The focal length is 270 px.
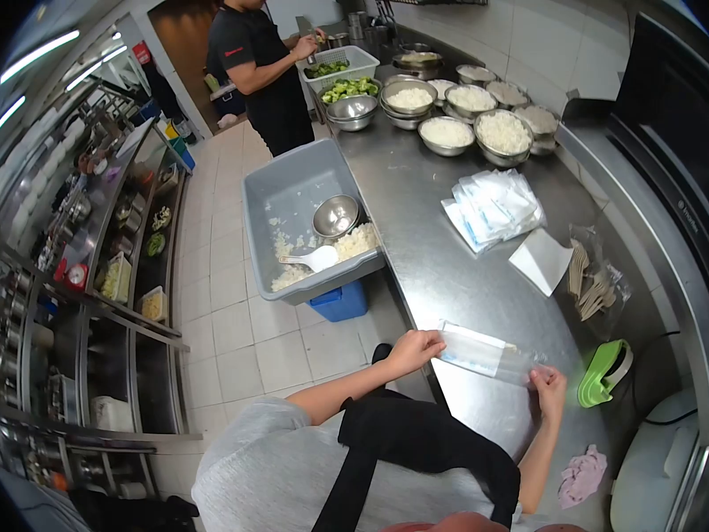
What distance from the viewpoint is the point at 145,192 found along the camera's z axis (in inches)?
62.01

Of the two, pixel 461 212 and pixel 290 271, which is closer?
pixel 461 212

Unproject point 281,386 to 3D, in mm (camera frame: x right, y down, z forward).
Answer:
(-392, 626, 1298)

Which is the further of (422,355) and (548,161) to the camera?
(548,161)

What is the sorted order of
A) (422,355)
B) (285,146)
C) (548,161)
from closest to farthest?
(422,355)
(548,161)
(285,146)

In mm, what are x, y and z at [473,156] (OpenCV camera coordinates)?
(359, -338, 729)

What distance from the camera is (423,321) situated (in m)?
0.527

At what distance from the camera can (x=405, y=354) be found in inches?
17.08

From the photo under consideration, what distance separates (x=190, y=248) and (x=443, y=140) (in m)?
1.950

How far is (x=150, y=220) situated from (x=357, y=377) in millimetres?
2204

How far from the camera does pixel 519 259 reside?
1.796 feet

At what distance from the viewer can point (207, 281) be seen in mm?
1690

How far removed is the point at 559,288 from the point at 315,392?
1.843ft

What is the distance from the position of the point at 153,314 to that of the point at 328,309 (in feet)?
3.899

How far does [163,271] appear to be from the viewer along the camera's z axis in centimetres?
161.5

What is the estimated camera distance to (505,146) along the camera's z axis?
57.2 centimetres

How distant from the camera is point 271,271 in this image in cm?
87.5

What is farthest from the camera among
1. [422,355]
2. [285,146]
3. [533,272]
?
[285,146]

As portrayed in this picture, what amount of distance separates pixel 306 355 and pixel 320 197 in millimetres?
800

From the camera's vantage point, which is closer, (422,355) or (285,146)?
(422,355)

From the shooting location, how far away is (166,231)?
1737 mm

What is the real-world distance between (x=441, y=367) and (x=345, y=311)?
0.813 metres

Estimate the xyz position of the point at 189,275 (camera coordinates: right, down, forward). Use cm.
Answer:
(-121.1, 5.8, 173.6)
